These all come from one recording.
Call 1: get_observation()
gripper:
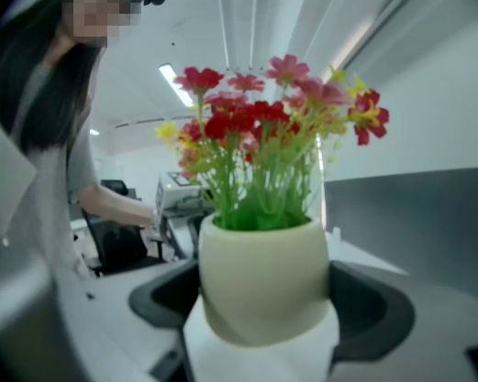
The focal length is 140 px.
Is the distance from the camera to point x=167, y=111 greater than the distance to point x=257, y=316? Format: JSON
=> {"answer": true}
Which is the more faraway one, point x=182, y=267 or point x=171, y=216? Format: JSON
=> {"answer": "point x=171, y=216"}
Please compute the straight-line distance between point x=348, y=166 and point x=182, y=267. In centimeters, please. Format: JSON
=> {"answer_cm": 97.9}
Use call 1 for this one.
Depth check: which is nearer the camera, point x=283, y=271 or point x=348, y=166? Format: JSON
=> {"answer": "point x=283, y=271"}
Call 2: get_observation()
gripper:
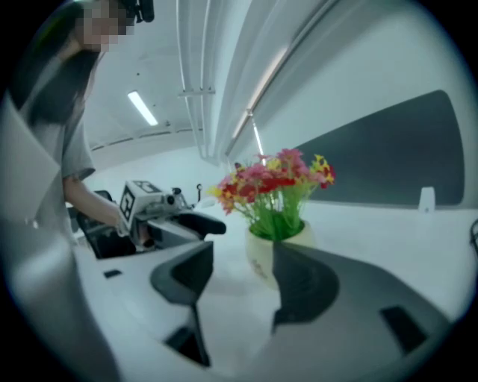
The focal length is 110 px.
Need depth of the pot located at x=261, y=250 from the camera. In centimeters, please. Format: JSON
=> {"answer_cm": 14.2}
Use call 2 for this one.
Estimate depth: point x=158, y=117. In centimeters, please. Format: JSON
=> {"answer_cm": 252.7}
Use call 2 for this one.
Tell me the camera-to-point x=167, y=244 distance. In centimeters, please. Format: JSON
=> {"answer_cm": 12.8}
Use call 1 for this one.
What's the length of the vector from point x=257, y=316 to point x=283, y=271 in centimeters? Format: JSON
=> {"answer_cm": 3.6}
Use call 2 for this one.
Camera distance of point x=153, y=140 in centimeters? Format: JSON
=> {"answer_cm": 319.9}
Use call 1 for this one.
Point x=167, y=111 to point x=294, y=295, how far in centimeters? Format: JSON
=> {"answer_cm": 476.0}
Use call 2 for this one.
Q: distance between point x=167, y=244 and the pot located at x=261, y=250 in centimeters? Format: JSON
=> {"answer_cm": 12.9}
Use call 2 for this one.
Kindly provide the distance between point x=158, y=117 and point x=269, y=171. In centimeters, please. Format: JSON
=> {"answer_cm": 396.0}
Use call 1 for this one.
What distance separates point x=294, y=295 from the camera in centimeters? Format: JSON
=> {"answer_cm": 6.5}
